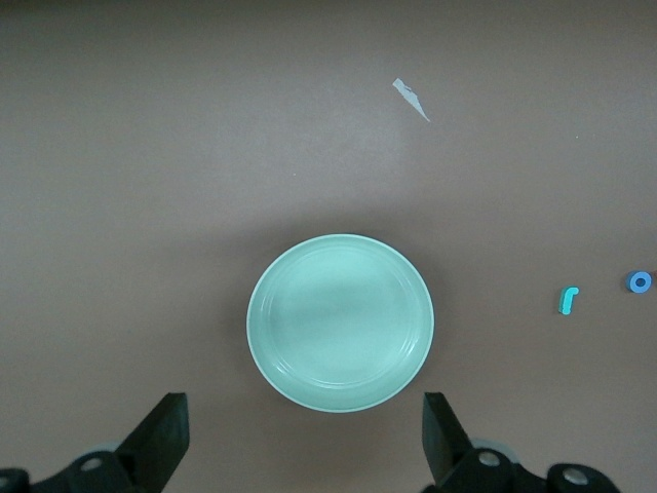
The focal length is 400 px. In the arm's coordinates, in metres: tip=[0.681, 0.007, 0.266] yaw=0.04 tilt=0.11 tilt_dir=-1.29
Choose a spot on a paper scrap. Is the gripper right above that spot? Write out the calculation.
Paper scrap: at (400, 86)
Going straight down, the gripper lands at: (315, 260)
Offset right in the image ≈ 0.092 m
Offset up in the image ≈ 0.177 m
Image right, in the arm's axes = (cos(yaw), sin(yaw)) = (cos(0.04), sin(0.04)) = (0.999, 0.040)
Image up, in the arm's axes = (-sin(yaw), cos(yaw)) = (-0.040, 0.999)
Move = offset right × image right + offset up × image up = 0.092 × (0.999, 0.040) + 0.177 × (-0.040, 0.999) = (0.085, 0.181) m
Goal = tip + move = (0.681, 0.007) + (0.085, 0.181) = (0.766, 0.188) m
Length of the move = √(0.085² + 0.181²) = 0.200 m
Lined up (within 0.02 m)? 0.200 ≥ 0.02, so no
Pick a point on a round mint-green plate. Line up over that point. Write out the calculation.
Round mint-green plate: at (341, 315)
Going straight down, the gripper lands at: (315, 260)
Offset right in the image ≈ 0.027 m
Offset up in the image ≈ -0.063 m
Image right, in the arm's axes = (cos(yaw), sin(yaw)) = (cos(0.04), sin(0.04)) = (0.999, 0.040)
Image up, in the arm's axes = (-sin(yaw), cos(yaw)) = (-0.040, 0.999)
Move = offset right × image right + offset up × image up = 0.027 × (0.999, 0.040) + (-0.063) × (-0.040, 0.999) = (0.029, -0.062) m
Goal = tip + move = (0.681, 0.007) + (0.029, -0.062) = (0.710, -0.055) m
Length of the move = √(0.029² + (-0.062)²) = 0.068 m
Already lined up (within 0.02 m)? 0.068 ≥ 0.02, so no
